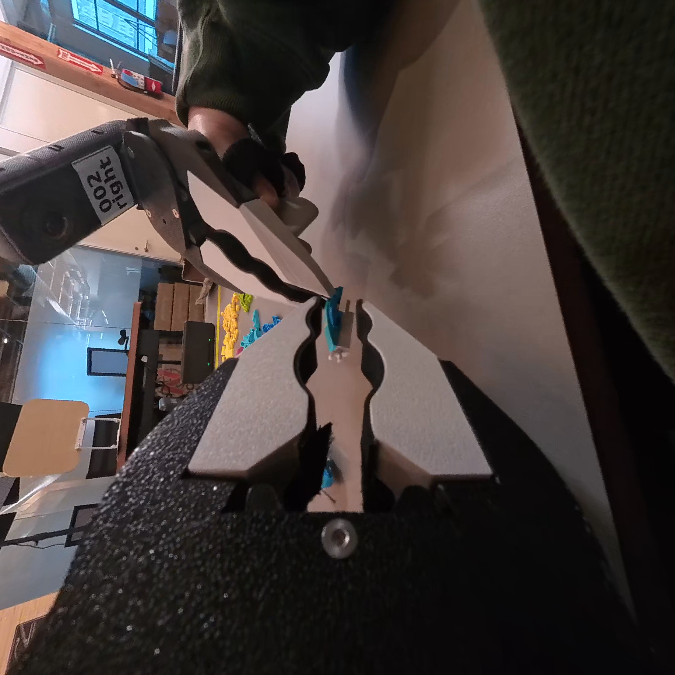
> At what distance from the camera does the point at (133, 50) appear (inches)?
160.8 in
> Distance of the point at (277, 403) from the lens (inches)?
3.1 in
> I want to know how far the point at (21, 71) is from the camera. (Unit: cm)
345.5 cm
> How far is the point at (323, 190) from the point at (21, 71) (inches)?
228.0 in
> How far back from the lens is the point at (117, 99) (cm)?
277.8 cm
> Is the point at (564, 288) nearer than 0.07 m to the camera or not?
no
